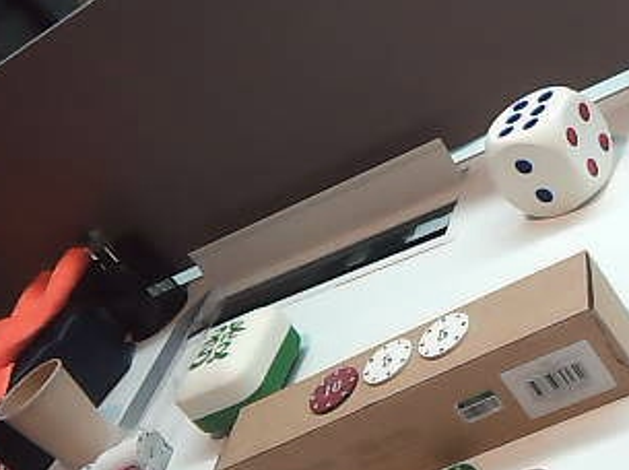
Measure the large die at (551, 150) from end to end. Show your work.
True size ≈ 10.6 cm
Edge pixels: (493, 179), (606, 123)
Size in the image = √((606 - 493)² + (179 - 123)²) = 126 px
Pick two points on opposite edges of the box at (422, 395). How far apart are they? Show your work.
True size ≈ 8.6 cm
Edge pixels: (399, 337), (449, 461)
Size in the image = √((449 - 399)² + (461 - 337)²) = 134 px
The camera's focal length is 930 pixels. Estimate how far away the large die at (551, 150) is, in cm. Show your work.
Distance from the camera = focal length · true size / size in the image = 930 · 10.6 / 126 = 78.2 cm
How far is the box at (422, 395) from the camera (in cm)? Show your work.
Distance from the camera = focal length · true size / size in the image = 930 · 8.6 / 134 = 59.7 cm
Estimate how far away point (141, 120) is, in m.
1.032
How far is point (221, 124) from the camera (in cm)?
101.6
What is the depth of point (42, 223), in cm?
115.5
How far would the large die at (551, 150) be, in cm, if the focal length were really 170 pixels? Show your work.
Distance from the camera = focal length · true size / size in the image = 170 · 10.6 / 126 = 14.3 cm
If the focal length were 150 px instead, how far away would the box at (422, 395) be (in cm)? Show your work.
Distance from the camera = focal length · true size / size in the image = 150 · 8.6 / 134 = 9.6 cm
